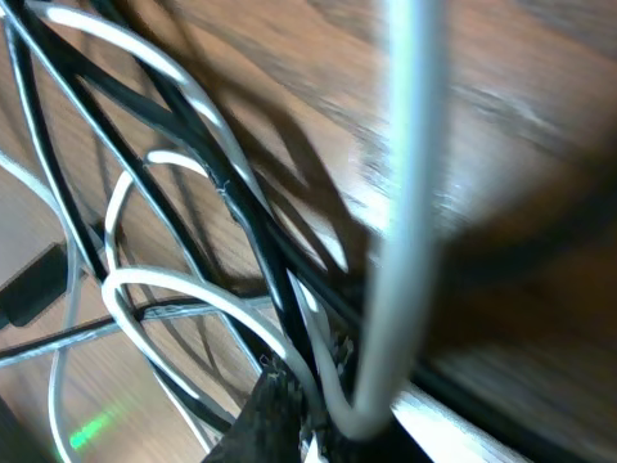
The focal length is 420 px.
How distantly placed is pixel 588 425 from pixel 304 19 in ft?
0.275

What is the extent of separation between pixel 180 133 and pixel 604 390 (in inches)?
3.59

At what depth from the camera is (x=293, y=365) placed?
3.08 inches

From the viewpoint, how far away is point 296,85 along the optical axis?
0.255 ft

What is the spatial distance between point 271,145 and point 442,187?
0.118ft

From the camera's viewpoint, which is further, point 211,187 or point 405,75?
point 211,187

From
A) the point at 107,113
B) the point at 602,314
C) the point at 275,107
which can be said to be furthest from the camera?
the point at 107,113

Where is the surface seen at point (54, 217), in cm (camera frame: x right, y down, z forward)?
(-10.1, -0.5, 16.4)

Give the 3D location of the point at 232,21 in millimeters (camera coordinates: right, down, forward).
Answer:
(-15, -41, 81)

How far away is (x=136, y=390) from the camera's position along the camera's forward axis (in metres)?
0.179

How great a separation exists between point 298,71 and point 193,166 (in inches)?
1.54

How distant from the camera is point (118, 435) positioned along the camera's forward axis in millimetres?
217

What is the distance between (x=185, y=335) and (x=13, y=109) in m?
0.106

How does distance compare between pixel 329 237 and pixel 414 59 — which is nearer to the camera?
pixel 414 59

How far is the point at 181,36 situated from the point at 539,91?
7.2 cm

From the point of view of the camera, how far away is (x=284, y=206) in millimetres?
91

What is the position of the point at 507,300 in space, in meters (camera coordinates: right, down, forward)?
(0.033, 0.011, 0.069)

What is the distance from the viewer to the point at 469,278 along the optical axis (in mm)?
72

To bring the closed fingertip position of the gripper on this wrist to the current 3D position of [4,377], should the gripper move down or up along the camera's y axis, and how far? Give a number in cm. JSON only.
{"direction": "down", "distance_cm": 8.8}

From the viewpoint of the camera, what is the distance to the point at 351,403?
0.069 metres

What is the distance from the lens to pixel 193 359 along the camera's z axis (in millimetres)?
142

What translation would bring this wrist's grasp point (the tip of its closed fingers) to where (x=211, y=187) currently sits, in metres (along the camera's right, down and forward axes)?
(-0.022, -0.045, 0.007)

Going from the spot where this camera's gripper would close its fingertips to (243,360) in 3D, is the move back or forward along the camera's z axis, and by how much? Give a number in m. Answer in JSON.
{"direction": "forward", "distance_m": 0.029}

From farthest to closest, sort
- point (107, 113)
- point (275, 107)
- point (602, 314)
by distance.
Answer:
1. point (107, 113)
2. point (275, 107)
3. point (602, 314)

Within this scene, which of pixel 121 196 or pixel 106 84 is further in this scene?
pixel 121 196

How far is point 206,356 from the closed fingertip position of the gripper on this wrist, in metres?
0.052

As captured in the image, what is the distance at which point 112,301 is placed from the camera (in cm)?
12.7
